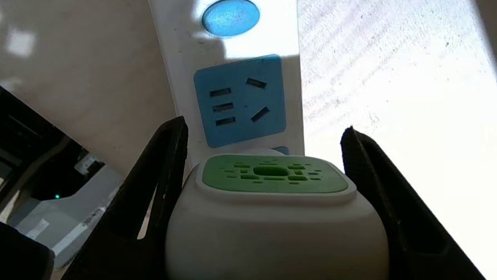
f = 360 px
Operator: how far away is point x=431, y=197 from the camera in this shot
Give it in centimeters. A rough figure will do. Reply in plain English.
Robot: The depth is 26 cm.
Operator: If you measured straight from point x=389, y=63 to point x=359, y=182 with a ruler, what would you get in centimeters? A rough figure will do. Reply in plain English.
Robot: It comes to 11 cm.
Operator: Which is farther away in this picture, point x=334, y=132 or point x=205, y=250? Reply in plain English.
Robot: Point x=334, y=132 lies farther out.
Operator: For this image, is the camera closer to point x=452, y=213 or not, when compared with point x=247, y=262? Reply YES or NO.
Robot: NO
